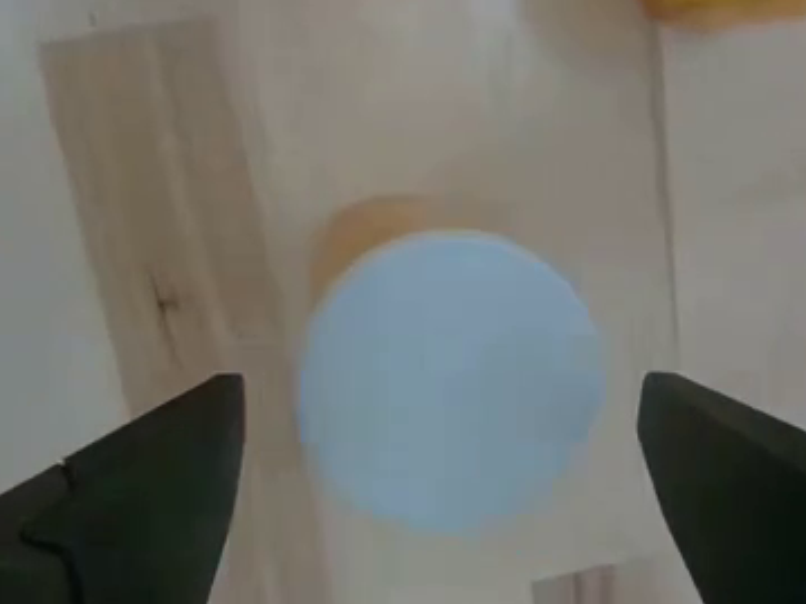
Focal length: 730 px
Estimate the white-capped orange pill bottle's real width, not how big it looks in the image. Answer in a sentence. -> The width across the white-capped orange pill bottle works out to 0.044 metres.
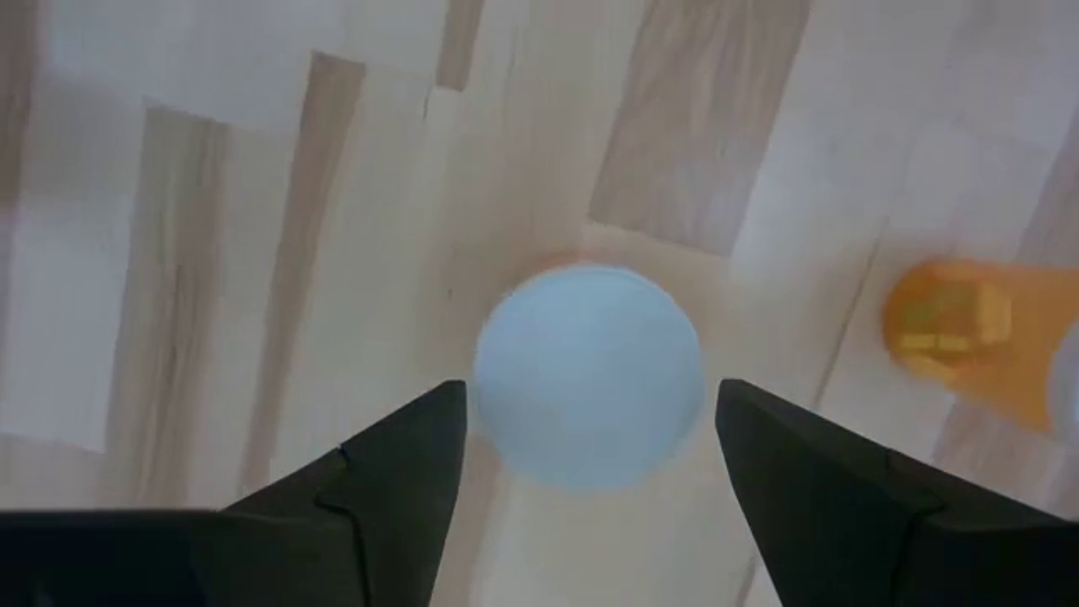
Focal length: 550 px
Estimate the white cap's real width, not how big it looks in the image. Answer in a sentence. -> The width across the white cap works out to 0.044 metres.
